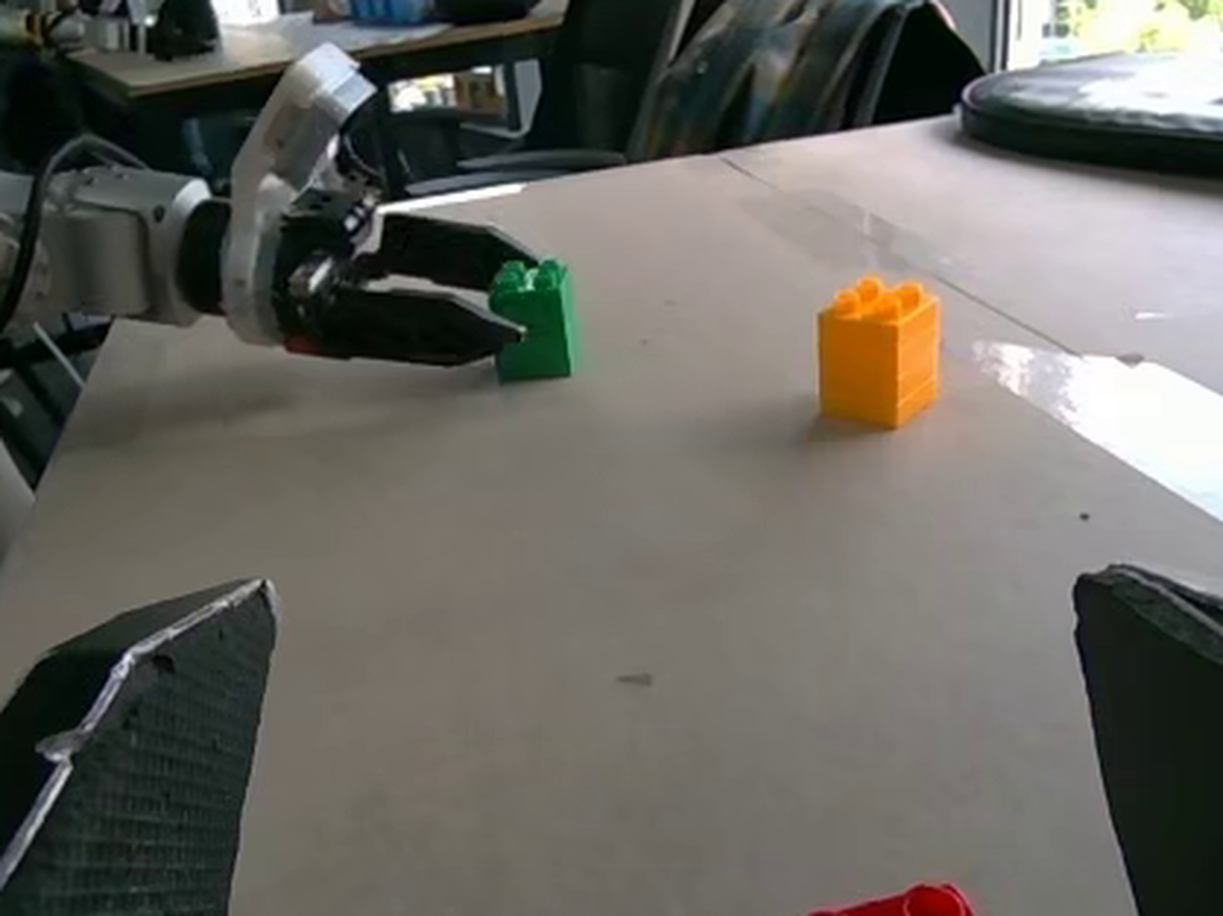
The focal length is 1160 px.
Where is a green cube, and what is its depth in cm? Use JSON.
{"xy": [528, 294], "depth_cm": 44.3}
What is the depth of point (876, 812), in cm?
23.4
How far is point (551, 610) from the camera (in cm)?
31.2
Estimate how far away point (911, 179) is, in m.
0.67
